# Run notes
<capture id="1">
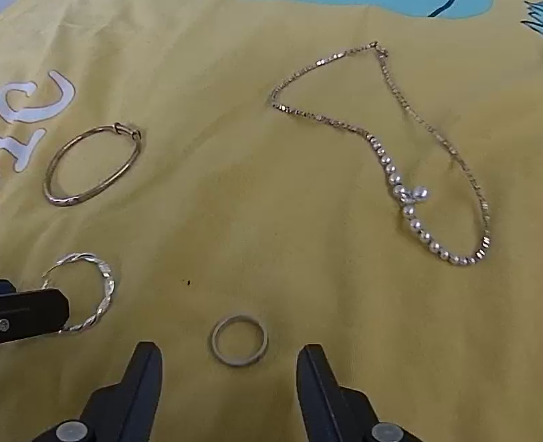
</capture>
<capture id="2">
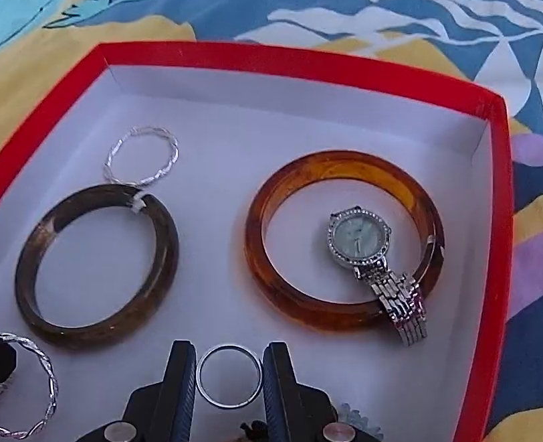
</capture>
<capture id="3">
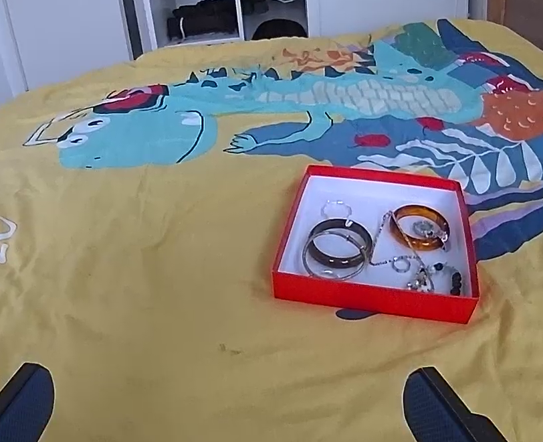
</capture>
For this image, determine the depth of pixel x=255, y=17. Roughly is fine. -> 73 in
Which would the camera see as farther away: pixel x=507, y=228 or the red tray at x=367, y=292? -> pixel x=507, y=228
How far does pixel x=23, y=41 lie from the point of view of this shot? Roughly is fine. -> 80 in
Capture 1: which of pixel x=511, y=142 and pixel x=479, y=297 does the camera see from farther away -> pixel x=511, y=142
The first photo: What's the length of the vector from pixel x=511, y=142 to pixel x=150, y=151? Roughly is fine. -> 8 in
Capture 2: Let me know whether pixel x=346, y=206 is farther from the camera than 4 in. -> yep
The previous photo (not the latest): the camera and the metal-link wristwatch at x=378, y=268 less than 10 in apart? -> yep
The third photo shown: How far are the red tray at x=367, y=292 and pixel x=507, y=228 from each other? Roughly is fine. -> 9 in
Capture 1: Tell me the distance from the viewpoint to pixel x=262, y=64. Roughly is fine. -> 10 in
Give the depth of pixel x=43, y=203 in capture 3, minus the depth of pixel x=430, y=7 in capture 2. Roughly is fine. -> 14 in
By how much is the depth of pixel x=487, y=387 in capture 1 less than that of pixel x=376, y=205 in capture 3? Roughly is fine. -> 16 in
